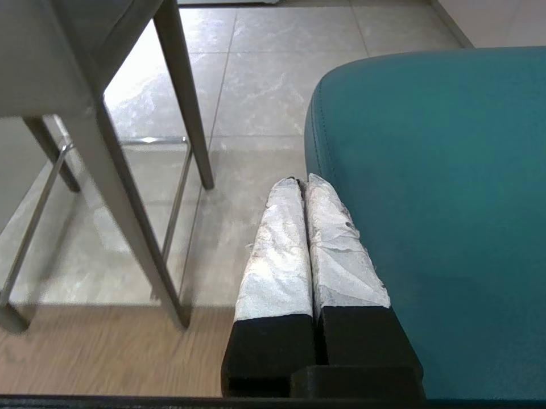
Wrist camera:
Operator: Straight-line distance, point 133,203 to point 258,140? [centimetres] Tell me briefly.
Robot: Roughly 72.4 centimetres.
Operator: Straight-line distance, point 40,273 to point 253,201? [centimetres] Tell me briefly.
Robot: Roughly 55.0 centimetres.
Operator: Straight-line distance, point 262,26 to point 96,102? [centimetres] Tell me briefly.
Robot: Roughly 156.3 centimetres.
Operator: What depth would a depth sensor at the camera report for point 133,203? [centimetres] Tell me briefly.
Robot: That's 50.7 centimetres.
